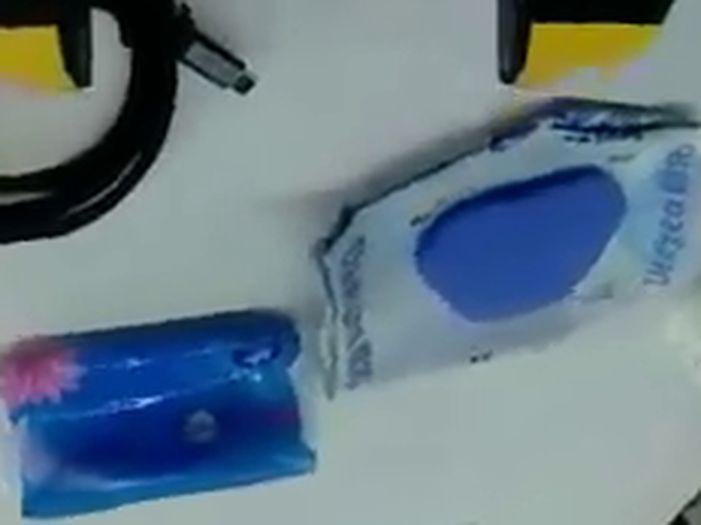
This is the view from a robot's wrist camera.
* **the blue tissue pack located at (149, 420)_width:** 73mm
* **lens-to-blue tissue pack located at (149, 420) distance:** 259mm
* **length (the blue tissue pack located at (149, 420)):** 125mm
